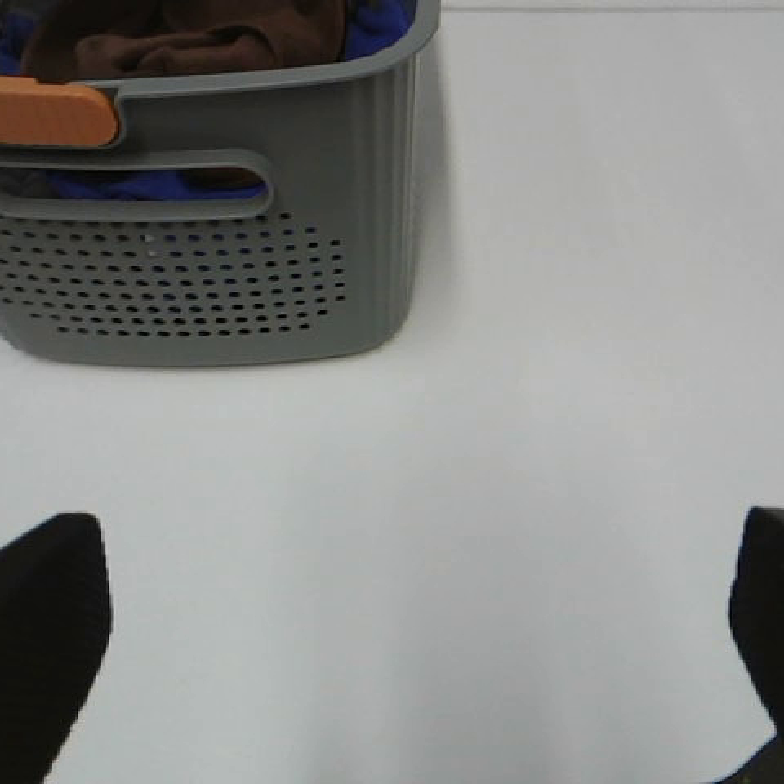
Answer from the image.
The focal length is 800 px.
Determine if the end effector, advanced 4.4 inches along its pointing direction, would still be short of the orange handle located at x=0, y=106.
yes

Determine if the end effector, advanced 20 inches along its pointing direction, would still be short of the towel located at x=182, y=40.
no

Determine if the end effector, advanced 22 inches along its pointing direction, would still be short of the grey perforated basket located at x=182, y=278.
no

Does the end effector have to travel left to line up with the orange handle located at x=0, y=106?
yes

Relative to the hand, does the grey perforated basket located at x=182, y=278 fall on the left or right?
It's left for the grey perforated basket located at x=182, y=278.

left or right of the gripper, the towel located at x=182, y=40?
Looks like left.

